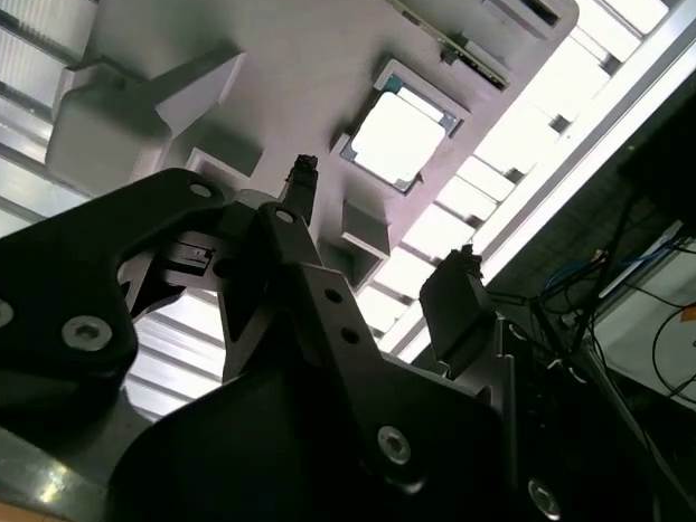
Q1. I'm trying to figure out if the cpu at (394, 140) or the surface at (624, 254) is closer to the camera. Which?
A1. the cpu at (394, 140)

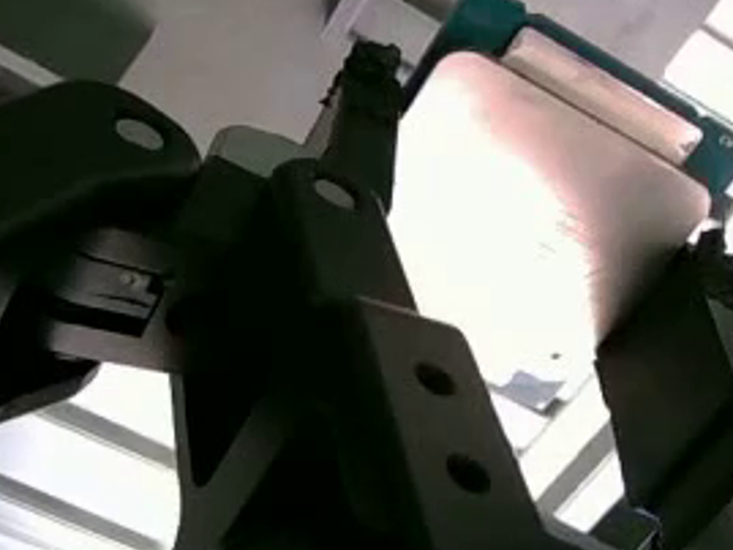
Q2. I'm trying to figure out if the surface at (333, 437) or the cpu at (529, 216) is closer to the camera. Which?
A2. the surface at (333, 437)

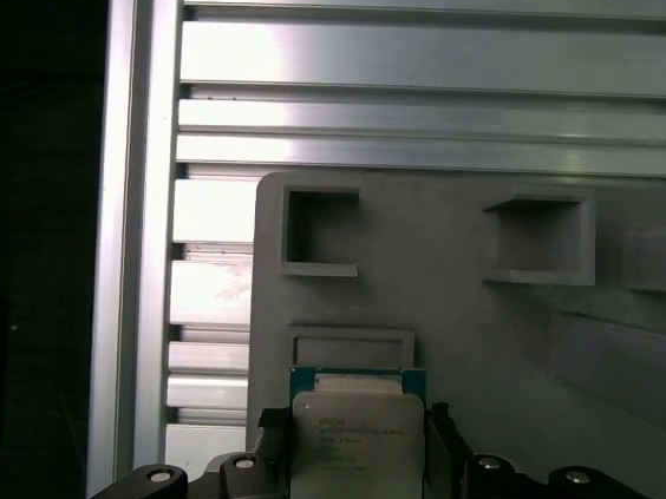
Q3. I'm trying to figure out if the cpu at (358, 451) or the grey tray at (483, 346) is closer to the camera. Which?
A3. the cpu

